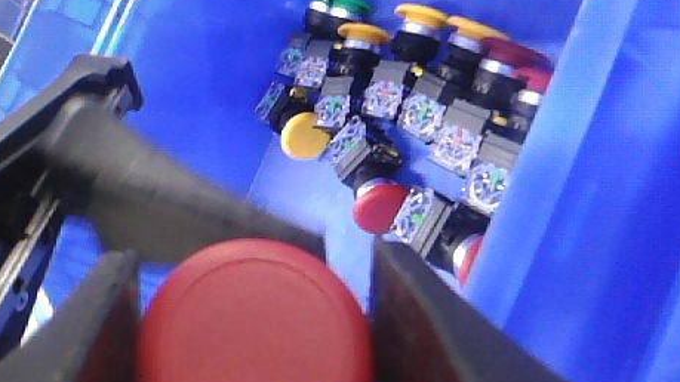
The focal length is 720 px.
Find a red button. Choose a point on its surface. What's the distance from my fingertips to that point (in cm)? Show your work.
Where the fingertips would meet: at (255, 301), depth ~ 11.7 cm
Red button: at (254, 359), depth ~ 9.7 cm
Forward = object depth - fingertip depth = 9.7 - 11.7 = -2.0 cm
Right of the fingertips ~ 0.0 cm
Down from the fingertips ~ 0.2 cm
Distance = sqrt(forward**2 + right**2 + down**2) = sqrt((-2.0)**2 + 0.0**2 + 0.2**2) = 2.0 cm
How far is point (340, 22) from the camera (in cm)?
53.7
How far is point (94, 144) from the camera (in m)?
0.18
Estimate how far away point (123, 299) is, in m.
0.10
